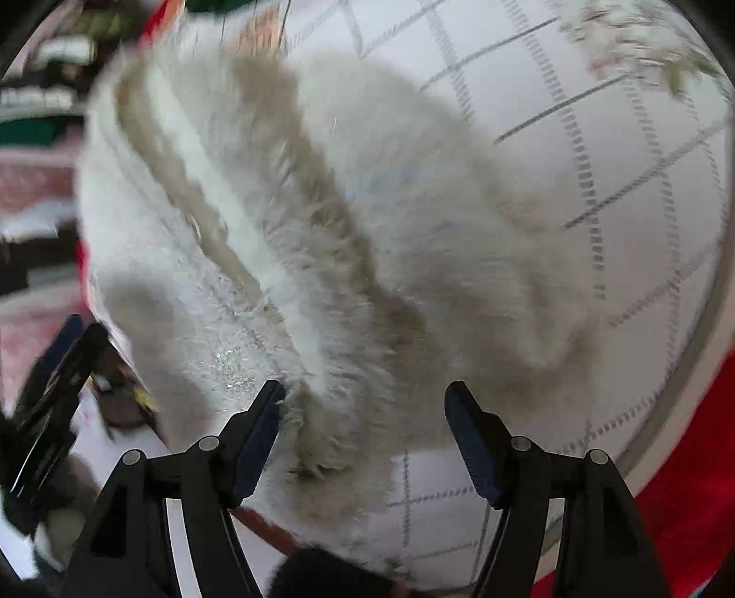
Next, the distance between the surface at <457, 364> and the surface at <578, 468>. (in inches)
2.8 in

Let me know the depth of the surface at <457, 364>. (in inches)
4.8 in

need distance the surface at <501, 411> to the surface at <478, 387>
(in inches)
0.6 in

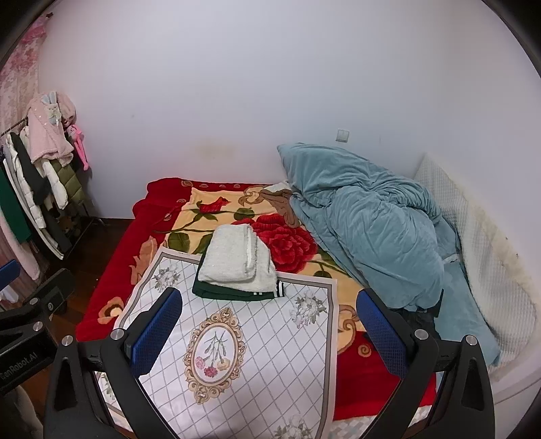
Next, the distance between the surface at <364, 101> and the surface at <424, 265>. (in inches)
40.5 in

Let me know the depth of the surface at <418, 213>. (in inches)
35.1 in

need distance the surface at <109, 141> to the surface at <418, 213>
(in inches)
84.1 in

